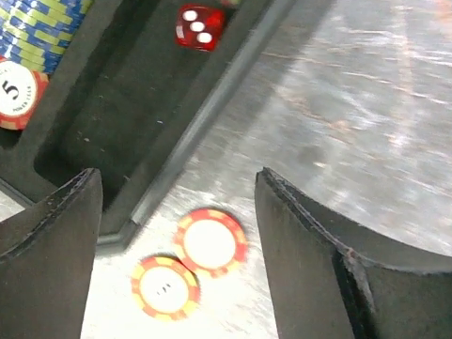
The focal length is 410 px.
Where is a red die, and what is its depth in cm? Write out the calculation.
Pixel: (202, 20)
Endpoints: (177, 23), (222, 32)
Apparent size = sqrt((222 - 177)^2 + (32 - 23)^2) = 46 px
Physical size ≈ 1.9 cm
Distance = focal length * physical size / apparent size = 410 * 1.9 / 46 = 16.9 cm
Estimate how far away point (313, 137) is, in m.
0.210
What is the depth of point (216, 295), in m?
0.233
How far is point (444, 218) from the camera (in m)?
0.202
